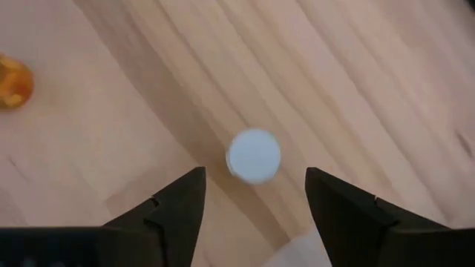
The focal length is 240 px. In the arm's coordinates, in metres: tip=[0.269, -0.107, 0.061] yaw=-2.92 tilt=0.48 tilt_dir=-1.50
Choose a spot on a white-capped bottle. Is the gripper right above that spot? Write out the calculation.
White-capped bottle: at (252, 156)
Where the gripper would land: (256, 176)
Offset right in the image ≈ -0.002 m
Offset up in the image ≈ 0.009 m
Image right, in the arm's axes = (cos(yaw), sin(yaw)) = (cos(-2.92), sin(-2.92)) = (-0.976, -0.220)
Image up, in the arm's axes = (-sin(yaw), cos(yaw)) = (0.220, -0.976)
Move = offset right × image right + offset up × image up = -0.002 × (-0.976, -0.220) + 0.009 × (0.220, -0.976) = (0.004, -0.008) m
Goal = tip + move = (0.269, -0.107) + (0.004, -0.008) = (0.273, -0.115) m
Length of the move = √(0.004² + (-0.008)²) = 0.009 m
Lined up (within 0.02 m)? 0.009 < 0.02, so yes
